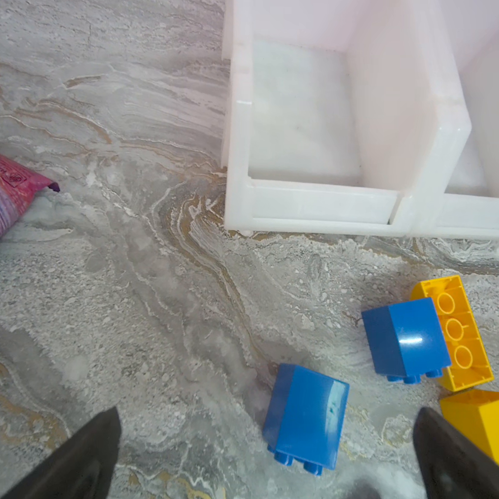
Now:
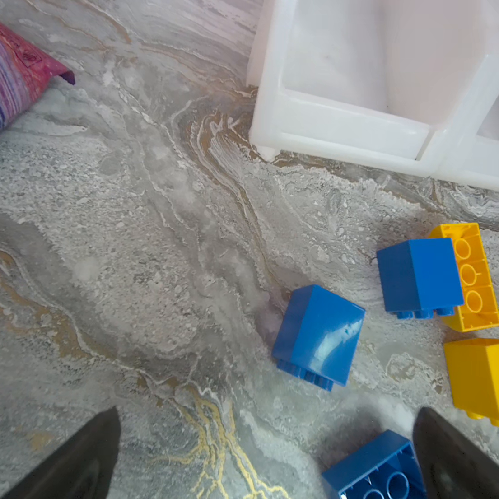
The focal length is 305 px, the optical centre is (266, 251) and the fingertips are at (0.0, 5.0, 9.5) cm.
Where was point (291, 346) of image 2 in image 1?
[278, 427]
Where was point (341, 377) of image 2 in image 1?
[329, 460]
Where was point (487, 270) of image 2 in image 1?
[473, 322]
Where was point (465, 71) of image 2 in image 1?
[423, 142]
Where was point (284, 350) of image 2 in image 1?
[273, 429]
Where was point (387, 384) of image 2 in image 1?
[384, 451]
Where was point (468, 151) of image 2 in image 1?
[439, 209]
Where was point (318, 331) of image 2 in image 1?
[302, 413]
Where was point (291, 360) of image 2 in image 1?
[278, 446]
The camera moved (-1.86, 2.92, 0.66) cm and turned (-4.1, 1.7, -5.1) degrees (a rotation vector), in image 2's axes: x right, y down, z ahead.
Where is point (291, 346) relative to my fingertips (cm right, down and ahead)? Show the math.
Match in image 1: (278, 427)
Lens distortion: small
Corrected for the turn = (278, 427) rotated by (4.1, -1.7, 5.1) degrees = (255, 399)
Disparity in y = 399 - 346 = 53 px
Pixels from centre = 399 - 251 = 148 px
Depth = (focal length × move down - pixels from centre × move ahead) / disparity = (305 × 2.92 - 148 × 0.66) / 53 = (890.6 - 97.68) / 53 = 792.92 / 53 = 15.0 cm
Right of the camera ≈ 1.2 cm
Down from the camera ≈ 4.3 cm
From the fingertips = (right, down, depth) - fingertips = (1.2, 4.3, 15.0) - (0.0, 5.0, 9.5) = (1.2, -0.7, 5.5) cm
Would closing now pinch that exact spot? no
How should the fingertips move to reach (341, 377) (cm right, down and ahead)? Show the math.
Match in image 1: (329, 460)
Lens distortion: small, but non-square pixels can throw off triangulation
Estimated depth ≈ 15.0 cm
Right of the camera ≈ 3.7 cm
Down from the camera ≈ 5.8 cm
From the fingertips = (right, down, depth) - fingertips = (3.7, 5.8, 15.0) - (0.0, 5.0, 9.5) = (3.7, 0.8, 5.5) cm
Would closing now pinch that exact spot? no
